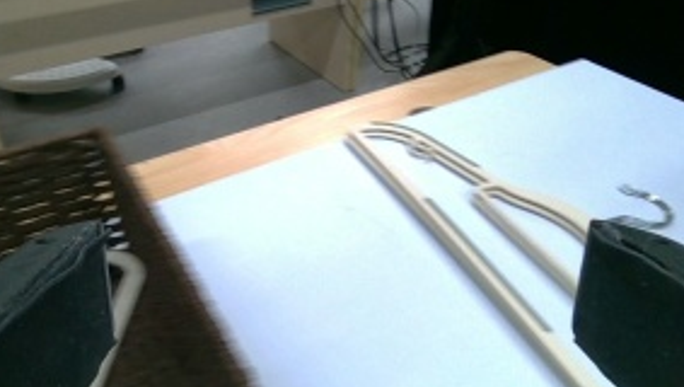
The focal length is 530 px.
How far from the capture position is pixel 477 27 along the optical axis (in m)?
1.571

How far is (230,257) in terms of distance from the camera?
402 millimetres

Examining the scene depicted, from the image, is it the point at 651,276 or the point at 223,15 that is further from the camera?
the point at 223,15

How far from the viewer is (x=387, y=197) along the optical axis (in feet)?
1.556

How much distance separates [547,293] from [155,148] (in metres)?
1.393

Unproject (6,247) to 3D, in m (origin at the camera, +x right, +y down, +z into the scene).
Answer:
(-0.220, 0.035, 0.321)

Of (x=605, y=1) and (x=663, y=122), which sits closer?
(x=663, y=122)

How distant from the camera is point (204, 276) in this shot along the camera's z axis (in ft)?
1.264

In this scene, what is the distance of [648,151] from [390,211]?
28.8 cm

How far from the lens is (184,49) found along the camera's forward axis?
2130mm

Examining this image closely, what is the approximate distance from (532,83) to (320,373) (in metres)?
0.486

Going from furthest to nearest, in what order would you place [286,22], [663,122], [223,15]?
[286,22], [223,15], [663,122]

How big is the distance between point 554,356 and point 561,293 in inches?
2.49

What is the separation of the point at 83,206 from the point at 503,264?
1.023 ft

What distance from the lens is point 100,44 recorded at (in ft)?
4.420

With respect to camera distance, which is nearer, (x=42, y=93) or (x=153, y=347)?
(x=153, y=347)

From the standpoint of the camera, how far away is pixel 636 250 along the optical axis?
84 mm

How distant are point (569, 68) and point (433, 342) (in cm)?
49.1

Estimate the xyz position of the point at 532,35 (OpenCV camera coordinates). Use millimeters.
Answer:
(501, -419, 1463)

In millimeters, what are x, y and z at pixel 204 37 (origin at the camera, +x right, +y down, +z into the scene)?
(-597, -673, 2239)

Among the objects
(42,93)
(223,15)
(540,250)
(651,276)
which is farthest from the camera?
(42,93)

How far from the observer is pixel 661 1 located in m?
1.121

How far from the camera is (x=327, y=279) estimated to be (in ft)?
1.282
